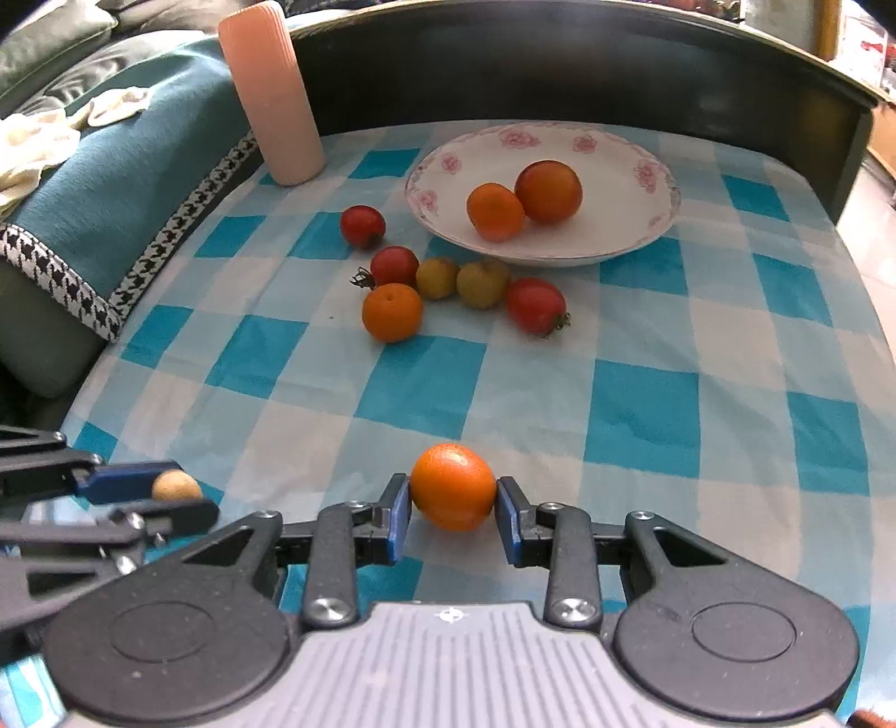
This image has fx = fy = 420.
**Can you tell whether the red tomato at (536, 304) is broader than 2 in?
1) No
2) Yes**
1

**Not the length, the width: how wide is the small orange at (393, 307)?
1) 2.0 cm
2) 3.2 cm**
2

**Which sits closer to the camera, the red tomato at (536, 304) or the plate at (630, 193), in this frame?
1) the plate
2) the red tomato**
2

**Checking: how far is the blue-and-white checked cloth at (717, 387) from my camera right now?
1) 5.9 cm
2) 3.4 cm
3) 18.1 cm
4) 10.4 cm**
3

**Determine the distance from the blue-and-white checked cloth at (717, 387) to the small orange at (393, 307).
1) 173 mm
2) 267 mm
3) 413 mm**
1

